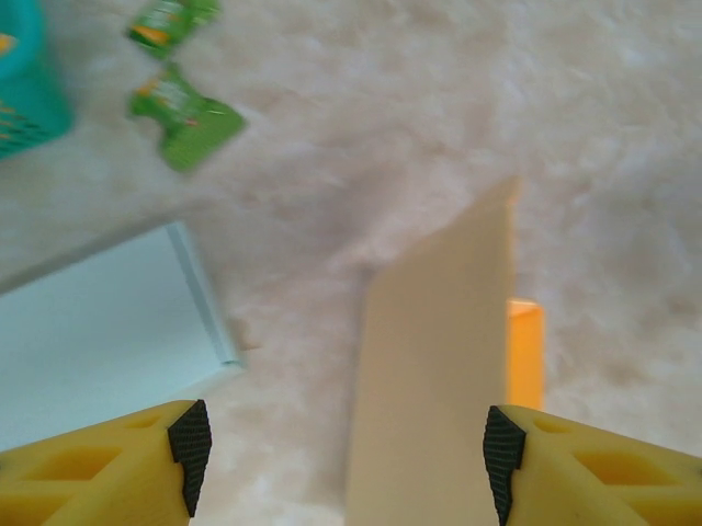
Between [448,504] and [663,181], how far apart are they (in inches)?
12.76

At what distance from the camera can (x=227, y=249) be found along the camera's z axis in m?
0.318

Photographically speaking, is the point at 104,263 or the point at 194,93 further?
the point at 194,93

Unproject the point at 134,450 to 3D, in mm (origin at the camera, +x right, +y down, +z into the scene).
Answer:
(-33, 29, 68)

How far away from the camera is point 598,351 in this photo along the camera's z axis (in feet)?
0.995

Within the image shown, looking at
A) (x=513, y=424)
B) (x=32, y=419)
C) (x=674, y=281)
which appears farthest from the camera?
(x=674, y=281)

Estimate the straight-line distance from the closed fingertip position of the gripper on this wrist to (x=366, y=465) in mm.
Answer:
149

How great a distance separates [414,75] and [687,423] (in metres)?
0.327

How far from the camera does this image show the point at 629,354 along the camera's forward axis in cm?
30.3

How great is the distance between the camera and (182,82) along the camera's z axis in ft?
1.093

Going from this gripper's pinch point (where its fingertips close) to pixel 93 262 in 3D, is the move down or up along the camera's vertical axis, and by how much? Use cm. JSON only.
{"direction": "up", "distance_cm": 3.7}

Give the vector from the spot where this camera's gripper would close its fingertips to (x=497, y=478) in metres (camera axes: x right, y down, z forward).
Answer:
(0.031, 0.009, -0.006)

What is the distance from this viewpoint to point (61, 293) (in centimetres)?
26.5

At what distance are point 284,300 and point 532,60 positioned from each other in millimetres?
292

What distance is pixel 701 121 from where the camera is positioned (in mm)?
353

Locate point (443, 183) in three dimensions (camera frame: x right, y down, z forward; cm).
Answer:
(7.8, -6.5, 33.5)

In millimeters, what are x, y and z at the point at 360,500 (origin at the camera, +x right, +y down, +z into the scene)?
(9, 123, 226)

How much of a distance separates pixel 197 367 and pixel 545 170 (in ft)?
0.964

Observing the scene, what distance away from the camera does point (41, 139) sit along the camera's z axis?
0.326 m

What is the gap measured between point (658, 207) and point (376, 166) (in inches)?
8.76

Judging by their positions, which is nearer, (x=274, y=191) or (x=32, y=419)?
(x=32, y=419)

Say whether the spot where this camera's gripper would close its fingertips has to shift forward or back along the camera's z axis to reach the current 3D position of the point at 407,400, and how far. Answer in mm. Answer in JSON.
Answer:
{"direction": "forward", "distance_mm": 101}

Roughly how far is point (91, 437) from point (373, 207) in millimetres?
274

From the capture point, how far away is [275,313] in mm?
306

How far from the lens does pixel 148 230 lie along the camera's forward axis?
1.051ft

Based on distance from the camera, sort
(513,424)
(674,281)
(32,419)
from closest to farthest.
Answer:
(513,424) → (32,419) → (674,281)
